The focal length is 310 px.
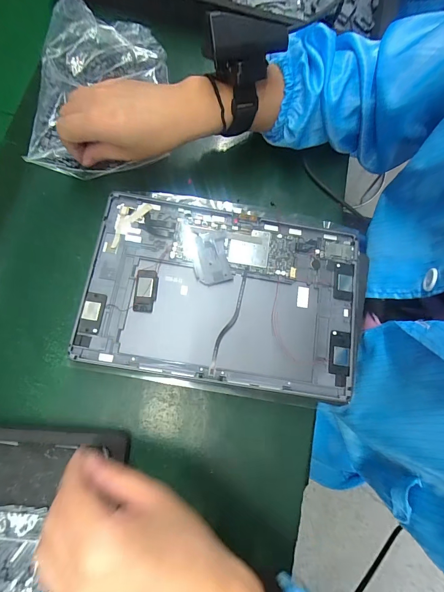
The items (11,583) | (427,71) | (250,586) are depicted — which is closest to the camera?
(250,586)

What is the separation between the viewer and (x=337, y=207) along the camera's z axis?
0.36 metres

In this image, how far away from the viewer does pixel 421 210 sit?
292mm

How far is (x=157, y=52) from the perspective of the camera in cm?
38.7

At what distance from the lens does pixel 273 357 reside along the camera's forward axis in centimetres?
29.5

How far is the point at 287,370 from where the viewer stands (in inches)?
11.44

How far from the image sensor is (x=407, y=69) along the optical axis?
276mm

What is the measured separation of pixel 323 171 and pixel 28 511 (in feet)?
1.48

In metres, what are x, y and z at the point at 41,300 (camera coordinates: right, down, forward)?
(-0.179, 0.005, 0.310)

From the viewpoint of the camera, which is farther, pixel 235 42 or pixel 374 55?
pixel 374 55

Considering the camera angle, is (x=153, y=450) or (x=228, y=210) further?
(x=228, y=210)

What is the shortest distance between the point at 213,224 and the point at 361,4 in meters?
0.38

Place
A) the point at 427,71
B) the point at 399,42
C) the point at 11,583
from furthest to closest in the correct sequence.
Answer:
the point at 399,42 → the point at 427,71 → the point at 11,583

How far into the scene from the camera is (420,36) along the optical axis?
0.918ft

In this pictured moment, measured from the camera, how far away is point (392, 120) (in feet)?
0.96

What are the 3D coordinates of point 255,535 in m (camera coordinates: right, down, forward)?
(0.029, 0.208, 0.272)

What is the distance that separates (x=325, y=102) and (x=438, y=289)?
0.689 feet

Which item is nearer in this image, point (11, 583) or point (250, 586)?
point (250, 586)

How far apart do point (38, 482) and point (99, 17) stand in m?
0.47

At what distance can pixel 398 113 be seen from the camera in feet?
0.93

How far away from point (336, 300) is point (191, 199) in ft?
0.58

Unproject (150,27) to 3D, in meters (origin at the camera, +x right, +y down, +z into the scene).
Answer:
(-0.083, -0.314, 0.367)

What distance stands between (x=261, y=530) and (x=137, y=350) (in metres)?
0.19
